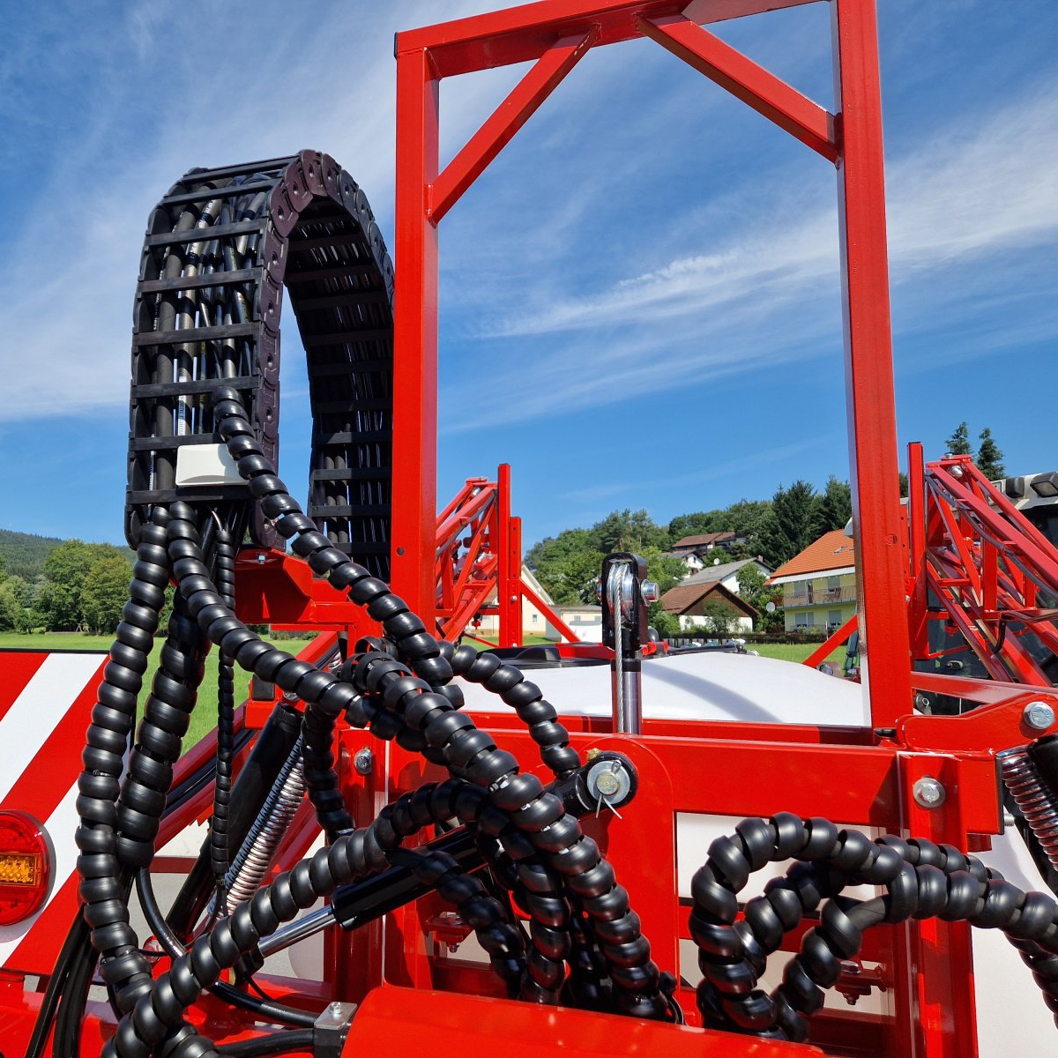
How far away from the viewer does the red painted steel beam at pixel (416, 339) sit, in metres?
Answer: The red painted steel beam at pixel (416, 339) lies at roughly 1.284m from the camera.
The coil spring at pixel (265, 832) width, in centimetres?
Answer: To grasp the coil spring at pixel (265, 832), the gripper must open about 3.8cm.
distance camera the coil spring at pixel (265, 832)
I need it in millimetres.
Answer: From the viewpoint of this photo, the coil spring at pixel (265, 832) is 1183mm away.
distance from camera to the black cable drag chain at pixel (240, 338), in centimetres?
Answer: Looking through the camera, the black cable drag chain at pixel (240, 338) is about 118.8cm away.
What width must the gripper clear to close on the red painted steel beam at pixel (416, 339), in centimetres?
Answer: A gripper closing on the red painted steel beam at pixel (416, 339) needs an opening of about 5.1cm.
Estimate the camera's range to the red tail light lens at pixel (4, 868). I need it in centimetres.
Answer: Seen from the camera, the red tail light lens at pixel (4, 868) lies at a depth of 134.8cm.
